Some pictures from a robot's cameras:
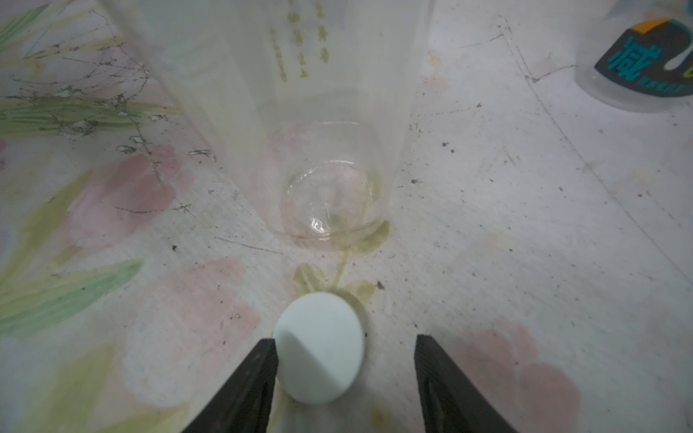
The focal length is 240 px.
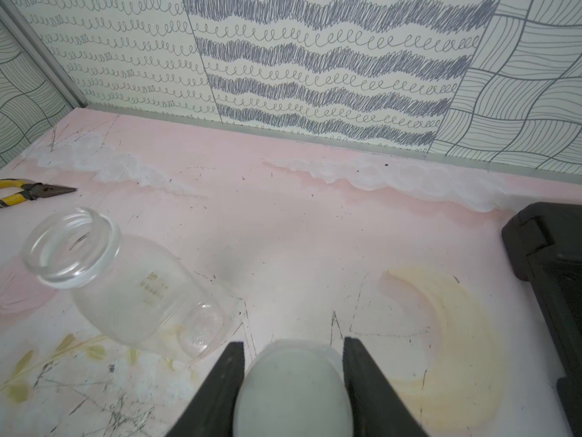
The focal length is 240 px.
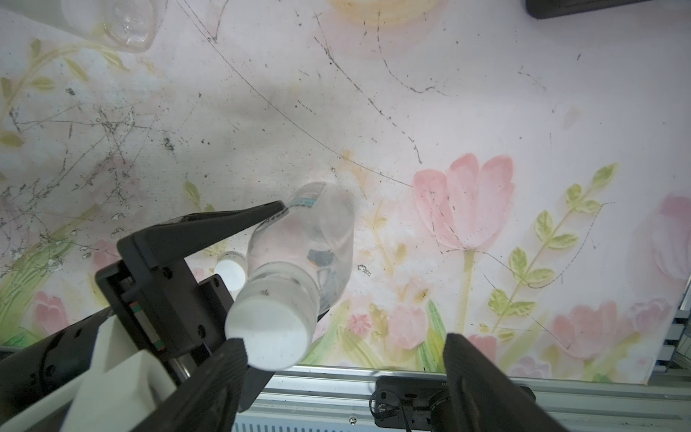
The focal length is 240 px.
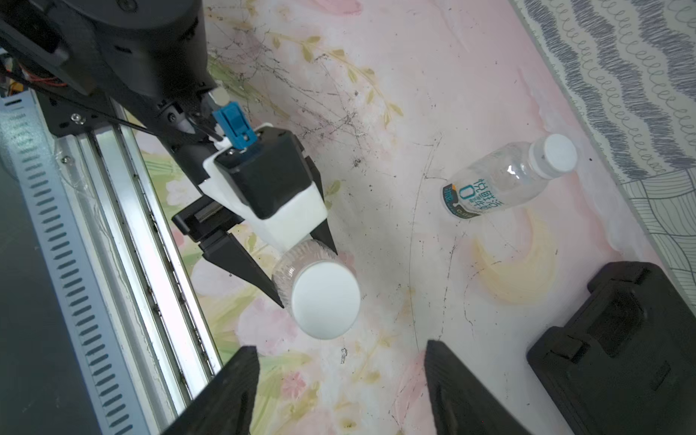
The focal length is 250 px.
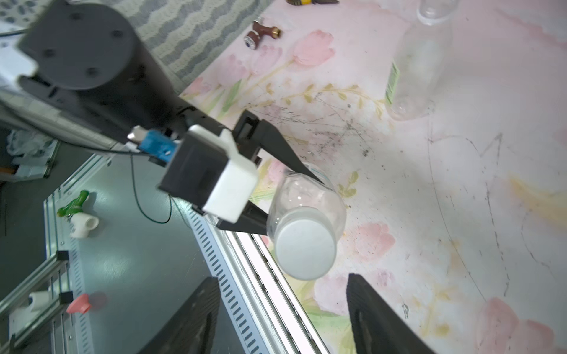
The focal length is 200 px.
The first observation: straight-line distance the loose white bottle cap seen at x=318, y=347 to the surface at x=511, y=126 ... 7 inches
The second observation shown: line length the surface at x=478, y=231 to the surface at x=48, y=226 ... 17 inches
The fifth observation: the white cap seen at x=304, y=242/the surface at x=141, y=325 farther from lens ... The surface at x=141, y=325
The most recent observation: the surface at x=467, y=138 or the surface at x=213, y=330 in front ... The surface at x=213, y=330
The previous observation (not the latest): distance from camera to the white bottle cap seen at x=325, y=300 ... 5 inches
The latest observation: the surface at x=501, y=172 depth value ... 13 inches
